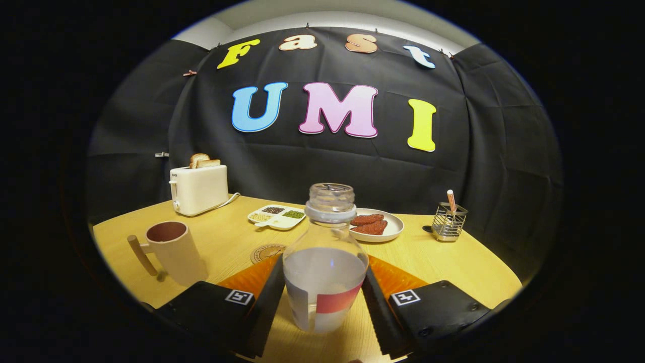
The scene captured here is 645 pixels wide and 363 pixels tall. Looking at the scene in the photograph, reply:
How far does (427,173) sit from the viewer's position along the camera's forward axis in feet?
2.150

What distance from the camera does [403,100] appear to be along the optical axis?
605mm

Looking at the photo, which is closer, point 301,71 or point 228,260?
point 228,260

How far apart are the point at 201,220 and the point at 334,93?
2.486ft

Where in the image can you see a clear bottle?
[325, 262]

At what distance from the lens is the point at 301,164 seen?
27.15 inches

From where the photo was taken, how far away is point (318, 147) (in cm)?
67.3

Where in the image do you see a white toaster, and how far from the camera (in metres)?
[199, 189], 0.404 metres

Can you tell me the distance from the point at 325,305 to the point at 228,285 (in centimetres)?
7.3

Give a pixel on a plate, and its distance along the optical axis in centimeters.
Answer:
[394, 227], 39.5 centimeters

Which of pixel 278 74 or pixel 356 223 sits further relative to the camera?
pixel 278 74

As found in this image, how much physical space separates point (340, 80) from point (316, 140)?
1.187 ft

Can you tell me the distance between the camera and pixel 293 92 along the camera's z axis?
2.082 ft

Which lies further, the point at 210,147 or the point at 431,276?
the point at 210,147

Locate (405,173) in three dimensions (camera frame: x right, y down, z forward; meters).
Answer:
(0.344, -0.073, 0.664)

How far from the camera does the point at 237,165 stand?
2.334 feet

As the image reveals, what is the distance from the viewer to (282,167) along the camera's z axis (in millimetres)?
699

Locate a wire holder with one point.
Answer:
(448,221)

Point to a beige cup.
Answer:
(173, 249)

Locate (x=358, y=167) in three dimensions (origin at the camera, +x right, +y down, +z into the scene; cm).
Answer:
(13.2, -9.8, 67.5)

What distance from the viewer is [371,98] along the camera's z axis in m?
0.616

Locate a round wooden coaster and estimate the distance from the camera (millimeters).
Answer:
(267, 251), 266 millimeters

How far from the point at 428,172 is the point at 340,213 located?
72.6 cm
